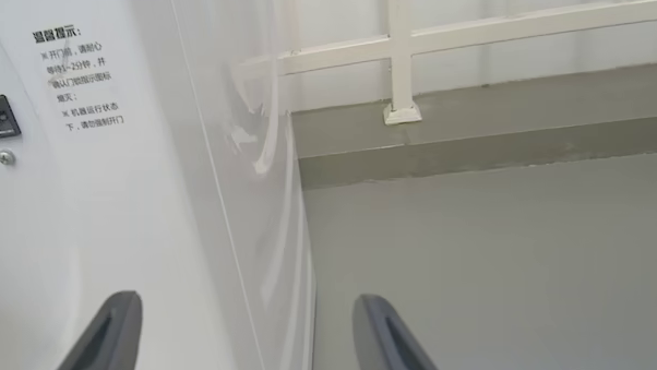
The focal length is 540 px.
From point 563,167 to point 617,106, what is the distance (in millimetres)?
139

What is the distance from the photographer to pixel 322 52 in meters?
0.970

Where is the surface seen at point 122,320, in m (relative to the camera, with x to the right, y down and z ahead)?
(-0.035, 0.023, 0.086)

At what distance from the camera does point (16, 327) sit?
0.310m

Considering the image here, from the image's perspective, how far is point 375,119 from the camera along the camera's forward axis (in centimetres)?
105.4

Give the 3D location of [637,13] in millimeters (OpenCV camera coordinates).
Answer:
(511, -285, 1002)

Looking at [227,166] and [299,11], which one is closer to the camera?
[227,166]

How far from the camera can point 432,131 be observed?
1.010 meters

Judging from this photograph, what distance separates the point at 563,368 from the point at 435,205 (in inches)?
14.81

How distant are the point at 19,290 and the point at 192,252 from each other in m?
0.129

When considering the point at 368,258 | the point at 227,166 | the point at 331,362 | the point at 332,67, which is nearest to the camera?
the point at 227,166

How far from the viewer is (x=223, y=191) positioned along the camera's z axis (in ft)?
0.999

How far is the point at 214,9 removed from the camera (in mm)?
321

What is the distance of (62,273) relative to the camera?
28.2 centimetres

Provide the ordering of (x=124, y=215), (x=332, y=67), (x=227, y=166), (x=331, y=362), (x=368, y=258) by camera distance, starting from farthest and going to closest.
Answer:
(x=332, y=67)
(x=368, y=258)
(x=331, y=362)
(x=227, y=166)
(x=124, y=215)

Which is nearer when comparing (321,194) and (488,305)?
(488,305)

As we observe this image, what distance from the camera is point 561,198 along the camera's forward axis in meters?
0.941

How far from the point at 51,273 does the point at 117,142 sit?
0.368 ft

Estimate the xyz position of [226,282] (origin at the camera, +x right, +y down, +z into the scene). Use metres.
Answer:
(-0.057, 0.055, 0.294)

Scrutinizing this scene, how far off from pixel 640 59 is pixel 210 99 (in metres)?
1.060

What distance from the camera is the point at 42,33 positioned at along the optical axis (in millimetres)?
205

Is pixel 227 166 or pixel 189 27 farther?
pixel 227 166

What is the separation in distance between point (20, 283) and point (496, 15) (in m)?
0.919
